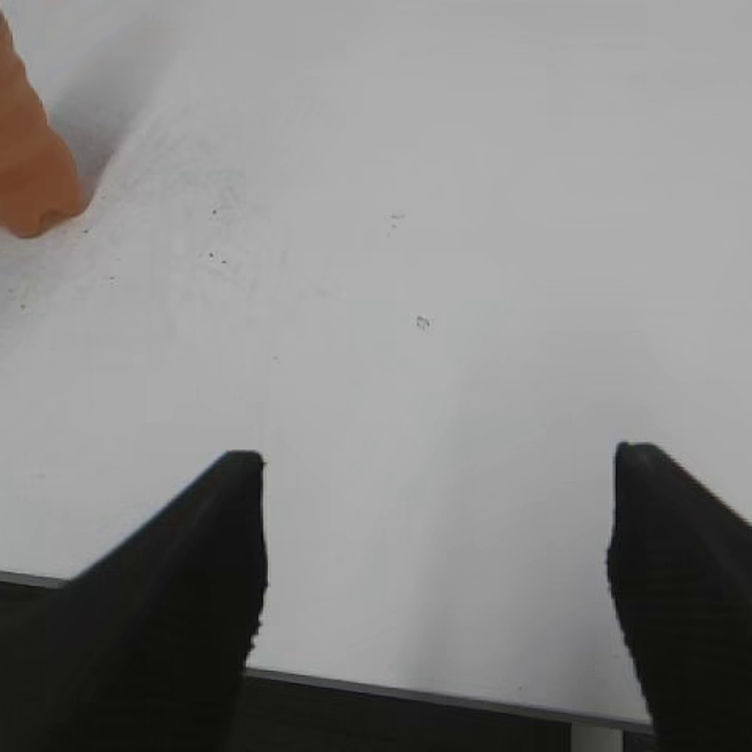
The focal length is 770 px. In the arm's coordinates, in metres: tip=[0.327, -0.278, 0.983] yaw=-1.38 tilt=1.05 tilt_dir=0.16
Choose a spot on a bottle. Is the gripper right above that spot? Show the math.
Bottle: at (16, 171)
Spot straight below the gripper: (412, 745)
Gap right in the image ≈ -0.218 m
Gap up in the image ≈ 0.281 m
Image right, in the arm's axes = (cos(yaw), sin(yaw)) = (cos(-1.38), sin(-1.38)) = (0.190, -0.982)
Image up, in the arm's axes = (-sin(yaw), cos(yaw)) = (0.982, 0.190)
Move = gap right · image right + gap up · image up = -0.218 · (0.190, -0.982) + 0.281 · (0.982, 0.190) = (0.235, 0.267) m
Goal = tip + move = (0.327, -0.278) + (0.235, 0.267) = (0.562, -0.011) m
Length of the move = √(0.235² + 0.267²) = 0.356 m
Lined up (within 0.02 m)? 0.356 ≥ 0.02, so no
